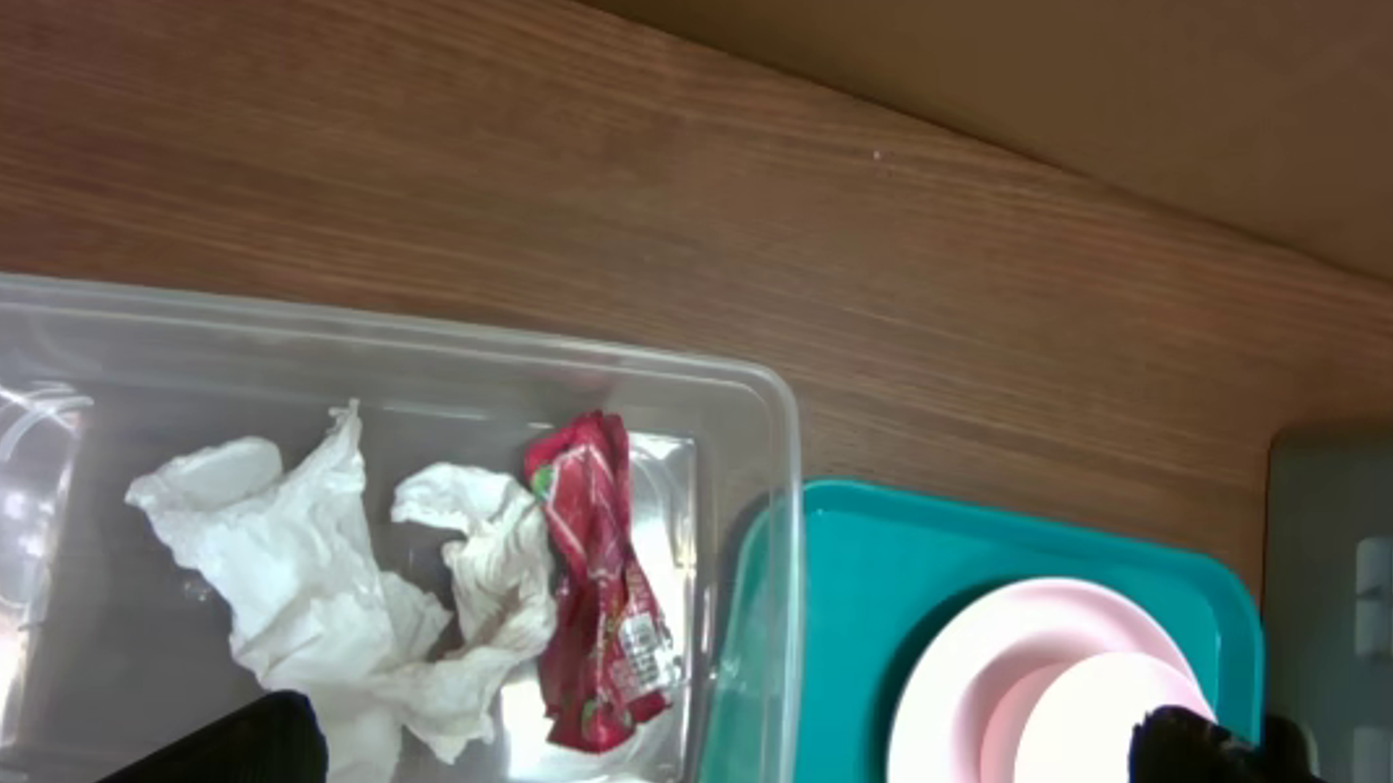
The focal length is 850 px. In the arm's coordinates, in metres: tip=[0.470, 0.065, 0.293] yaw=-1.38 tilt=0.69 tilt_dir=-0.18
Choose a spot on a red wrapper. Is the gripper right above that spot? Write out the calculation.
Red wrapper: at (609, 659)
Where the gripper would land: (547, 632)
Error right in the picture ≈ 0.025 m
Error up in the picture ≈ -0.011 m
Picture right, in the arm's axes = (cos(yaw), sin(yaw)) = (cos(-1.38), sin(-1.38)) = (0.190, -0.982)
Picture up, in the arm's axes = (-sin(yaw), cos(yaw)) = (0.982, 0.190)
Move = error right * picture right + error up * picture up = 0.025 * (0.190, -0.982) + (-0.011) * (0.982, 0.190) = (-0.006, -0.027) m
Target = tip + move = (0.470, 0.065) + (-0.006, -0.027) = (0.464, 0.038) m
Length of the move = sqrt((-0.006)^2 + (-0.027)^2) = 0.028 m
Lined up (within 0.02 m)? 0.028 >= 0.02, so no
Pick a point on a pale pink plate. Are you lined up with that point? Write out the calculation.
Pale pink plate: at (1044, 622)
Where the gripper would land: (547, 632)
Error right in the picture ≈ 0.249 m
Error up in the picture ≈ 0.002 m
Picture right, in the arm's axes = (cos(yaw), sin(yaw)) = (cos(-1.38), sin(-1.38)) = (0.190, -0.982)
Picture up, in the arm's axes = (-sin(yaw), cos(yaw)) = (0.982, 0.190)
Move = error right * picture right + error up * picture up = 0.249 * (0.190, -0.982) + 0.002 * (0.982, 0.190) = (0.049, -0.244) m
Target = tip + move = (0.470, 0.065) + (0.049, -0.244) = (0.519, -0.179) m
Length of the move = sqrt(0.049^2 + (-0.244)^2) = 0.249 m
Lined up (within 0.02 m)? 0.249 >= 0.02, so no
